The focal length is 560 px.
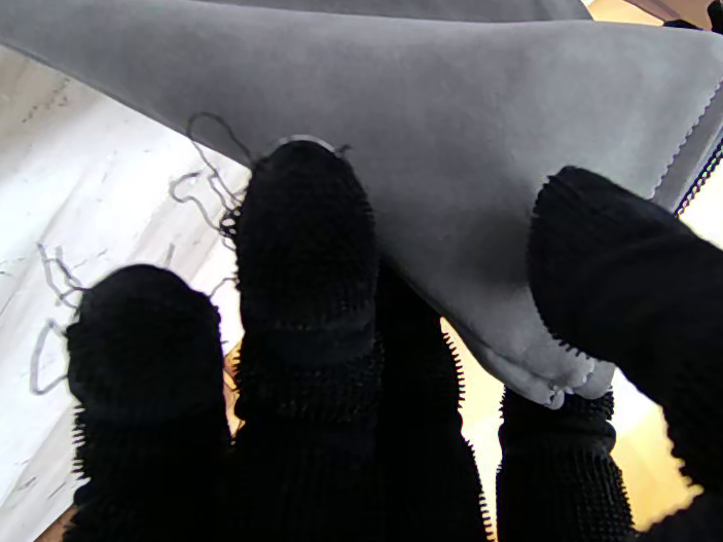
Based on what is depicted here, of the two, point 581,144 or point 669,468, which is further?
point 669,468

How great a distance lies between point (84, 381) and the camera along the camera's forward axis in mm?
84

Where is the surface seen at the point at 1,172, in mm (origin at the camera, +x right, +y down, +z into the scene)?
(-110, -30, 185)

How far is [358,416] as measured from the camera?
0.282ft

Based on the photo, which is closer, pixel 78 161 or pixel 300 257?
pixel 300 257

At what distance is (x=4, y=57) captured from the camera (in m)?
0.158

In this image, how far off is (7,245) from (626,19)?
0.713m

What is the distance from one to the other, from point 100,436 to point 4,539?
0.464 meters

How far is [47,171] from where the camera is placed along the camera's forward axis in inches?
7.88

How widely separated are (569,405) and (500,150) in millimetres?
54

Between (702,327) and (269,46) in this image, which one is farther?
(269,46)

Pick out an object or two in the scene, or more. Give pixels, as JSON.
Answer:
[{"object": "pouch", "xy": [426, 111]}]

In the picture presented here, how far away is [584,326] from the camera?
3.03 inches

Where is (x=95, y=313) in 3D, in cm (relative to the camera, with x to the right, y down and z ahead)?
(-3.7, 0.6, 8.3)

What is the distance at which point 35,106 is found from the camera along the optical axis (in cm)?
17.6

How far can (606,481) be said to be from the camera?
10.3 centimetres

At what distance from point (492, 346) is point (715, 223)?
58.8cm

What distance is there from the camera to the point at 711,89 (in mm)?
119
